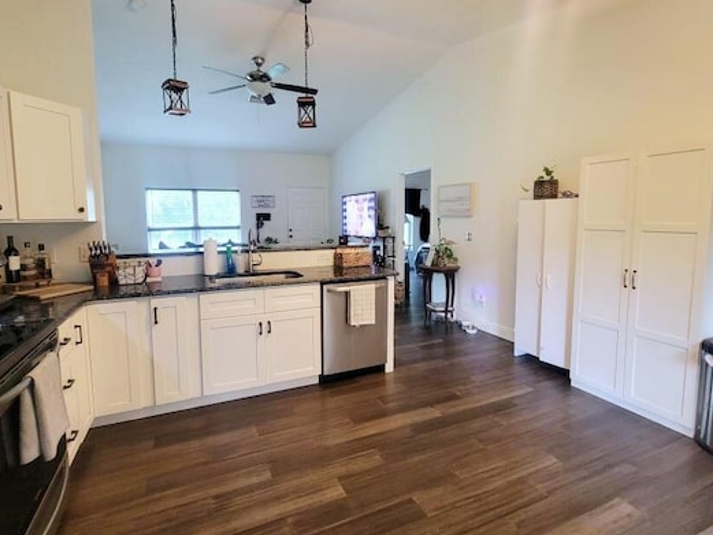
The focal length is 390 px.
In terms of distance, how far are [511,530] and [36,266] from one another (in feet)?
10.9

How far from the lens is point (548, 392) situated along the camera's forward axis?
3.34m

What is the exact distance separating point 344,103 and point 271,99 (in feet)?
7.51

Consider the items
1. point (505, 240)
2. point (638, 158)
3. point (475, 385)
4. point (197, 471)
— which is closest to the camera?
point (197, 471)

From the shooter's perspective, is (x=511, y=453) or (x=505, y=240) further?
(x=505, y=240)

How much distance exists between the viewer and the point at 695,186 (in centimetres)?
256

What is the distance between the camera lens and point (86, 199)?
255 centimetres

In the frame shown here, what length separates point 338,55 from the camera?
4749mm

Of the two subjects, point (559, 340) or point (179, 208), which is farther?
point (179, 208)

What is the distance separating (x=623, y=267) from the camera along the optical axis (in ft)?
9.85

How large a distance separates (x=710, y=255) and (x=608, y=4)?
7.56 ft

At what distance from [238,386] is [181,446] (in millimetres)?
607

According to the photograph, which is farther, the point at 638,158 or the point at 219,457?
the point at 638,158

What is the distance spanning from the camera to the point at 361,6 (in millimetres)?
3623

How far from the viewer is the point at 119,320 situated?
2518 mm

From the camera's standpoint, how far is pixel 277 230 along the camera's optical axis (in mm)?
8310

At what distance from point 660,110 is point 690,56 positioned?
0.38 metres

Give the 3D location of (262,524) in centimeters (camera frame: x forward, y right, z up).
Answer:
(190, -46, -122)

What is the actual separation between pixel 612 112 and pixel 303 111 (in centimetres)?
269

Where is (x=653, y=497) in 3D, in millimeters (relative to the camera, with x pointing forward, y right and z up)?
(2180, 1519, -1175)

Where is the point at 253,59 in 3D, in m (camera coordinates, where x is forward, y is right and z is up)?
(4.11, -1.16, 2.34)

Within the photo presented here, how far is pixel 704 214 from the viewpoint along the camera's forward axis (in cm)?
253

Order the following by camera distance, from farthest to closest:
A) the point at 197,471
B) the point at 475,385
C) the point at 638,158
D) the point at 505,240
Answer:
the point at 505,240
the point at 475,385
the point at 638,158
the point at 197,471
